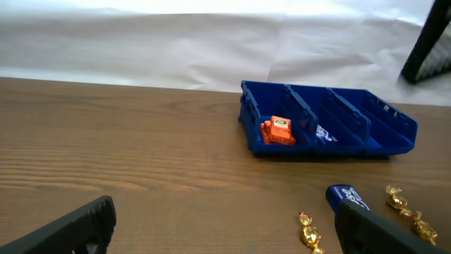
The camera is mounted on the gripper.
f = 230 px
Going 200 mm along the direction the fingers point: short of the orange candy at column 277, row 130 still?
yes
How far are the gripper fingertips from the blue-wrapped candy at column 325, row 132, in mm?
roughly 432 mm
The orange candy at column 277, row 130, left of the hand or right of it?
right
